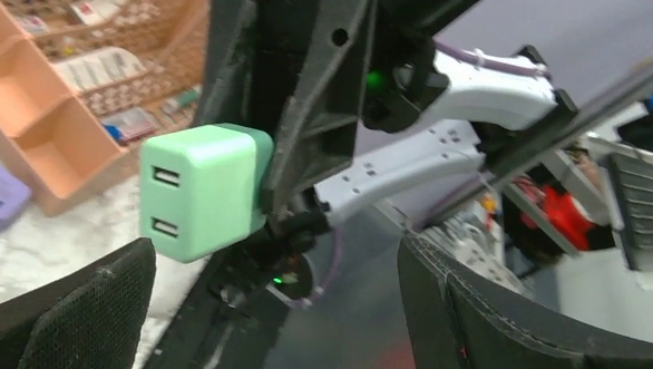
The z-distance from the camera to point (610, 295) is 254.5 centimeters.
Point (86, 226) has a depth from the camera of 51.8 centimeters.
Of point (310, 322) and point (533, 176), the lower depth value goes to point (310, 322).
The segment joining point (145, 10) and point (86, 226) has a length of 29.7 centimeters.
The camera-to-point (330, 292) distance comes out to 70.5 centimeters.
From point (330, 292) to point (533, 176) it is 97.6 centimeters.
